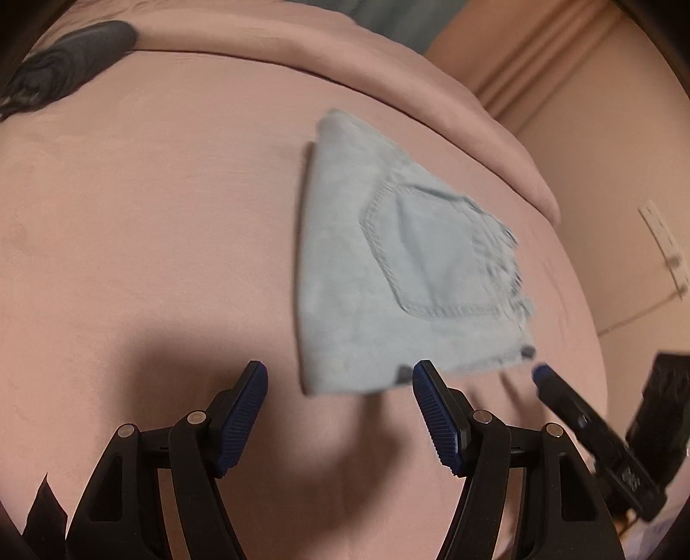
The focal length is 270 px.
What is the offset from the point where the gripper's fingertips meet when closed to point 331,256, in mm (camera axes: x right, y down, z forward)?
(-5, -52, 5)

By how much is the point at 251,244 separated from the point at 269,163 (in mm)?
80

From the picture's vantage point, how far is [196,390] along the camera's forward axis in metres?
0.095

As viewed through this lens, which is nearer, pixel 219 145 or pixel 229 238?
pixel 229 238

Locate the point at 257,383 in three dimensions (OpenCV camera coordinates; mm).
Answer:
(-32, 36, 93)

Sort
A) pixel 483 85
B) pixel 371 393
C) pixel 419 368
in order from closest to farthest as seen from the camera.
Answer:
pixel 419 368 < pixel 371 393 < pixel 483 85

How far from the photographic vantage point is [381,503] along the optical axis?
0.099 metres

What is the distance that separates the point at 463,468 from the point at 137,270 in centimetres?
15.9

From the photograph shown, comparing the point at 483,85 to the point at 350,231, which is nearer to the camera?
the point at 350,231

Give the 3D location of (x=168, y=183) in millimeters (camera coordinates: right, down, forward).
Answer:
(-113, -70, 134)

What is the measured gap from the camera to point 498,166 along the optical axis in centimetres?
46.8

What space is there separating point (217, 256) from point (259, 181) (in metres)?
0.070

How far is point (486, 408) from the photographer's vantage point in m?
0.156

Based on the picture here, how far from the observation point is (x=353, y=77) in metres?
0.336

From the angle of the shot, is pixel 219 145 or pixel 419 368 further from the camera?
pixel 219 145

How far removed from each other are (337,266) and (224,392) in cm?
8.2

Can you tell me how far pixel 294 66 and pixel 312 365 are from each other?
1.486ft

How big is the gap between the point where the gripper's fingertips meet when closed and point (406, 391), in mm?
42

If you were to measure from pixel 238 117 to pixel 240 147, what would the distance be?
58mm

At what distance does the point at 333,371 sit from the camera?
4.52 inches

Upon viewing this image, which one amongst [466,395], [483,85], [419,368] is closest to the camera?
[419,368]

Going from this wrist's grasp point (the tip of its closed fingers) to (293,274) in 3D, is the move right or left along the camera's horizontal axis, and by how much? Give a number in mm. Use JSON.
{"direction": "left", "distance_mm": 27}

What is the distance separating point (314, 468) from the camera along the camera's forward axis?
0.317ft

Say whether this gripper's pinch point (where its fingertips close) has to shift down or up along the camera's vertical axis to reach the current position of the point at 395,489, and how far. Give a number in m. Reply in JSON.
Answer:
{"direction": "down", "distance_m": 0.068}

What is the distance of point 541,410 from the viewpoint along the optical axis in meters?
0.187

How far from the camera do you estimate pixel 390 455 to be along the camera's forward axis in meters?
0.114

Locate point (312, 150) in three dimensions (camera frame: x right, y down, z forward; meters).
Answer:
(-0.027, -0.124, 0.211)
